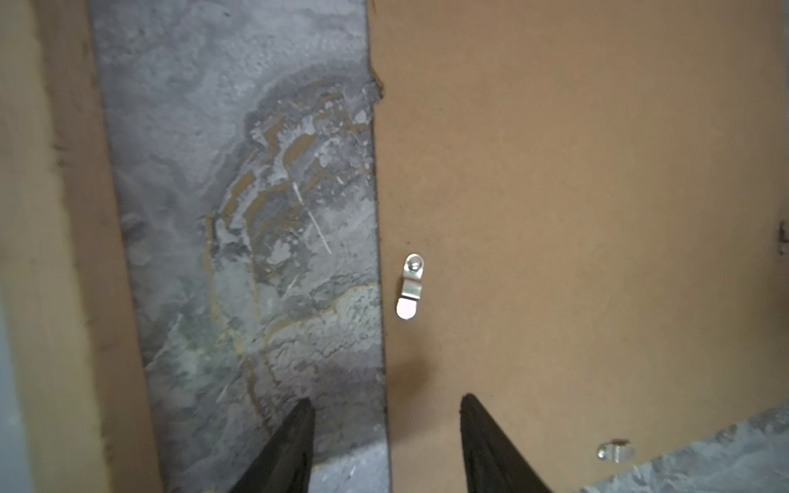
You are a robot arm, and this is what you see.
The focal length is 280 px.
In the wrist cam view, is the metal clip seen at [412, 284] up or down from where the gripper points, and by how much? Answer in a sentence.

The up/down offset of the metal clip seen at [412, 284] from the tool axis, in the tool frame, is 3.0 centimetres up.

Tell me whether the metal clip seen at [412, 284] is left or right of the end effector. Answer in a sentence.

With the gripper as reference, the metal clip seen at [412, 284] sits to the right.

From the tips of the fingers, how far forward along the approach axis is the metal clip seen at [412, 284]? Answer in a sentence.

The approach-axis offset between the TCP and the metal clip seen at [412, 284] is 3.0 centimetres.

